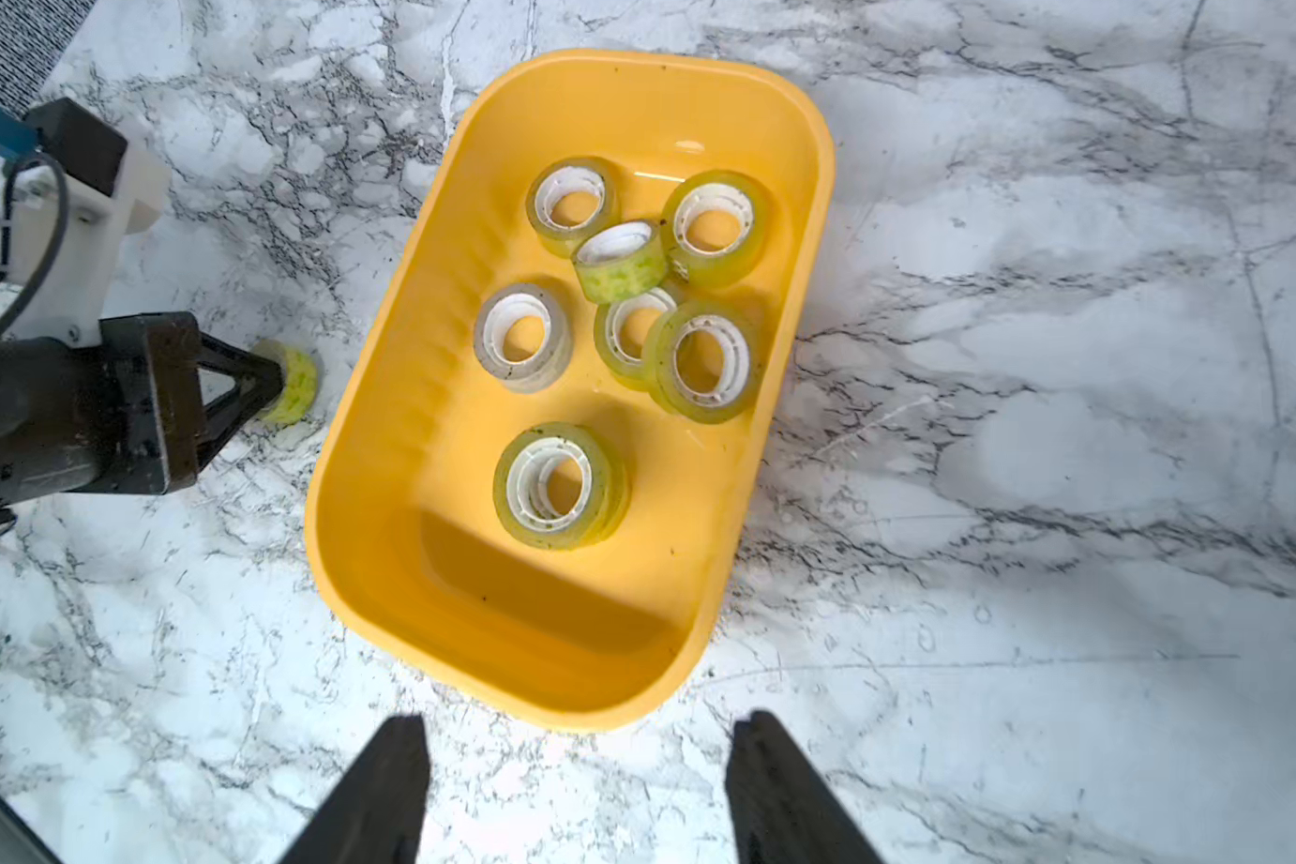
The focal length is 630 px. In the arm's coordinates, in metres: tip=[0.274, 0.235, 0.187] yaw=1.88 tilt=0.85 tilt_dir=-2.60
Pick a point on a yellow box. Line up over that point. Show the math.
Yellow box: at (382, 435)
Spot straight below the gripper: (693, 696)
Gap right in the image ≈ -0.126 m
Gap up in the image ≈ 0.099 m
Image right, in the arm's axes = (cos(yaw), sin(yaw)) = (cos(1.88), sin(1.88)) = (-0.304, 0.953)
Image up, in the arm's axes = (-sin(yaw), cos(yaw)) = (-0.953, -0.304)
Move = gap right × image right + gap up × image up = -0.126 × (-0.304, 0.953) + 0.099 × (-0.953, -0.304) = (-0.056, -0.150) m
Goal = tip + move = (0.274, 0.235) + (-0.056, -0.150) = (0.218, 0.085) m
Length of the move = √((-0.056)² + (-0.150)²) = 0.160 m
Already lined up (within 0.02 m)? 0.160 ≥ 0.02, so no
